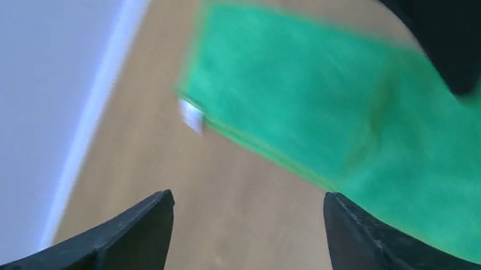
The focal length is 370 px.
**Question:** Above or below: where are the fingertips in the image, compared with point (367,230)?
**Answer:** Above

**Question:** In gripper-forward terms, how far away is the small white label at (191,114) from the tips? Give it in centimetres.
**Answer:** 23.1cm

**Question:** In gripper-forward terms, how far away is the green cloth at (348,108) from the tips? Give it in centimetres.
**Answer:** 16.1cm

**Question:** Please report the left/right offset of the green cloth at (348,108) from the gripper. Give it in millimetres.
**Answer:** Right 84mm

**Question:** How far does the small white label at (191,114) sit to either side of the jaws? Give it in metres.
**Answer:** Left 0.077m

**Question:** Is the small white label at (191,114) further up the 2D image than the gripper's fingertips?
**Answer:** Yes

